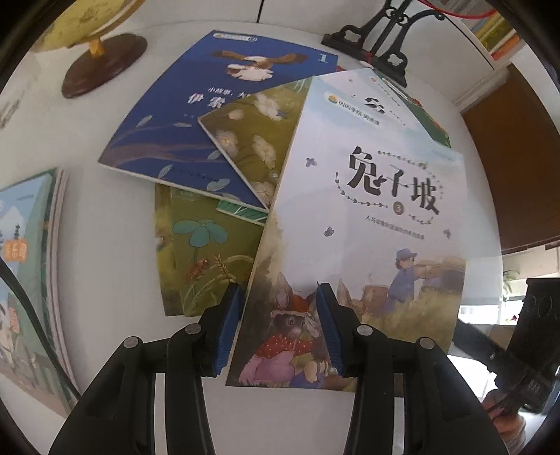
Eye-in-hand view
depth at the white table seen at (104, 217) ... 12.6 cm
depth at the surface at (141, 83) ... 15.5 cm
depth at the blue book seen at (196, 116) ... 13.9 cm
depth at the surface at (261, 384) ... 10.7 cm
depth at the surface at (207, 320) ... 8.1 cm
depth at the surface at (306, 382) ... 11.0 cm
